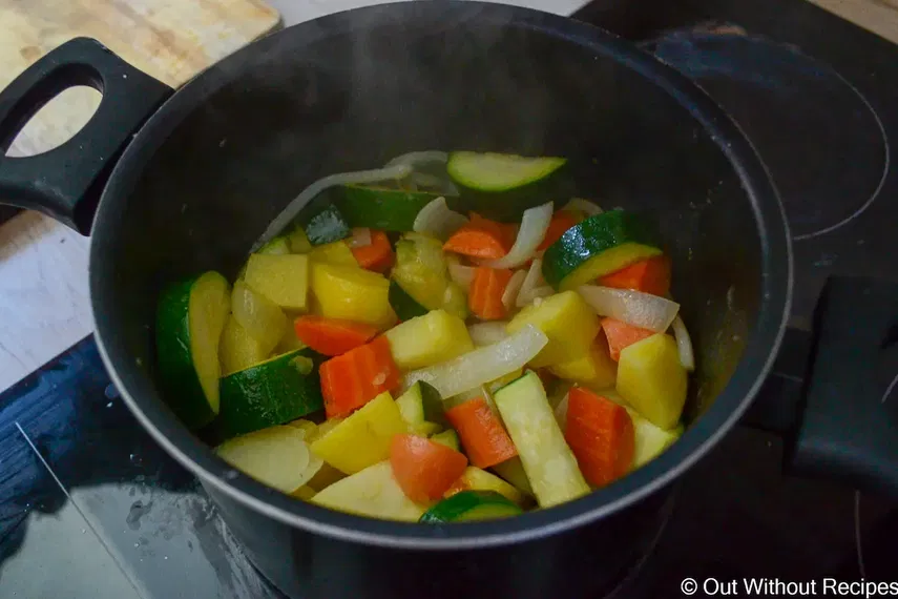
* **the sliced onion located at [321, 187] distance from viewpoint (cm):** 44.1
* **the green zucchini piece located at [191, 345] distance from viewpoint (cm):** 36.9
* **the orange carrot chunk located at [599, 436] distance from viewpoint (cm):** 37.0
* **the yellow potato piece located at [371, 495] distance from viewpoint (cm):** 35.3
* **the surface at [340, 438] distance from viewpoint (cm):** 36.5
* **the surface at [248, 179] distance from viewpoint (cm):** 42.7
